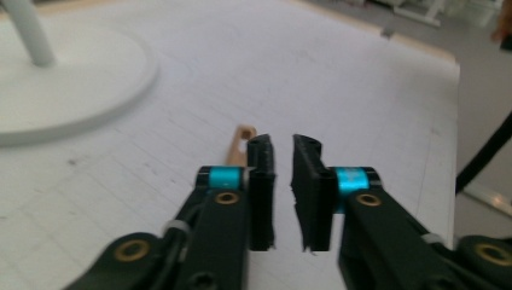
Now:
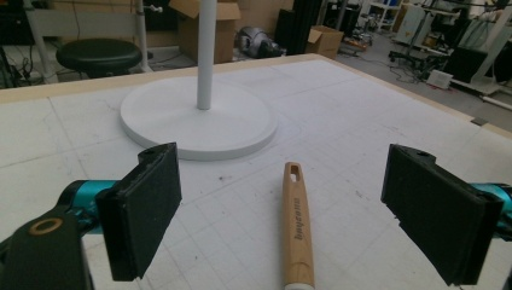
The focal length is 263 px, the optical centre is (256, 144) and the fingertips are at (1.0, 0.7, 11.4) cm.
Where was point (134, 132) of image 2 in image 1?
out of view
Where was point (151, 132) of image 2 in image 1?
out of view
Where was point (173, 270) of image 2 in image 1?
out of view
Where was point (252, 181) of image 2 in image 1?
[121, 156]
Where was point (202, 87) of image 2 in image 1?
[26, 36]
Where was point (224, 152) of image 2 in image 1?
[75, 124]
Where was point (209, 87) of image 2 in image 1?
[40, 35]
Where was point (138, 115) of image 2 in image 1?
out of view
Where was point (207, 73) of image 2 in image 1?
[26, 17]
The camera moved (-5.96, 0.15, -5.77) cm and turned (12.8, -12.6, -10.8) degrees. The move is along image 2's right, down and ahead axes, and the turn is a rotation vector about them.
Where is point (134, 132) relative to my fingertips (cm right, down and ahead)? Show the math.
Match in image 1: out of view, so can't triangulate
Estimated depth ≈ 29.4 cm
Right of the camera = (x - centre x) * depth / focal length = (134 - 256) * 29.4 / 263 = -13.6 cm
Down from the camera = (y - centre y) * depth / focal length = (132 - 144) * 29.4 / 263 = -1.3 cm
Offset = (right, down, depth) - fingertips = (-13.6, -1.3, 29.4) - (1.0, 0.7, 11.4) = (-14.6, -2.0, 18.0) cm
Between the fingers? no
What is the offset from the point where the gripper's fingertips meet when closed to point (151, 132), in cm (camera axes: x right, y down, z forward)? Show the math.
Match in image 1: out of view, so can't triangulate
Estimated depth ≈ 29.8 cm
Right of the camera = (x - centre x) * depth / focal length = (151 - 256) * 29.8 / 263 = -11.9 cm
Down from the camera = (y - centre y) * depth / focal length = (132 - 144) * 29.8 / 263 = -1.4 cm
Offset = (right, down, depth) - fingertips = (-11.9, -1.4, 29.8) - (1.0, 0.7, 11.4) = (-12.9, -2.1, 18.4) cm
Between the fingers? no
